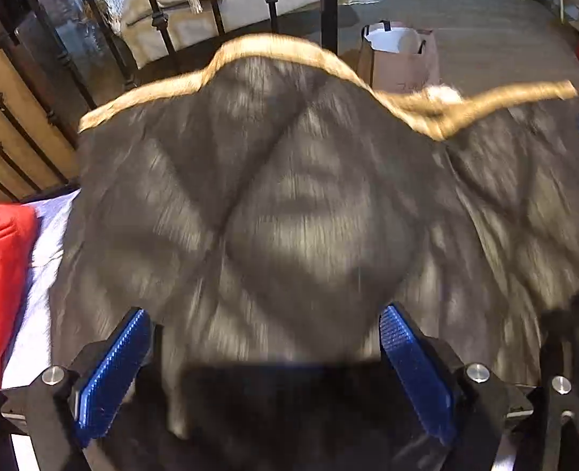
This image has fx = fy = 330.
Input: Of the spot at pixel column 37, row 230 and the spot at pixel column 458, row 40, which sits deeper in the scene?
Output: The spot at pixel column 458, row 40 lies farther out.
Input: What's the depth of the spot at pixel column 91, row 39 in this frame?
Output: 142.3 cm.
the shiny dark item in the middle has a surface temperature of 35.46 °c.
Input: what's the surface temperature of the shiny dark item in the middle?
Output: its surface temperature is 35.46 °c.
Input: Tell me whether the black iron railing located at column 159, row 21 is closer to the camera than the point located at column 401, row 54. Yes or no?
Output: yes
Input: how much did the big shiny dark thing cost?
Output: i can't tell its price from the photo.
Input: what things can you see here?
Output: a shiny dark puffy item, gripper fingers with blue parts, dark metal bars, a pale object at the back, something red at the left
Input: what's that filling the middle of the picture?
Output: it's a dark, shiny, puffy-looking item with a yellowish edge along the top, though i can't say exactly what it is.
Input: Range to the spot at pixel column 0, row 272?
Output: I'd say 23.0 cm.
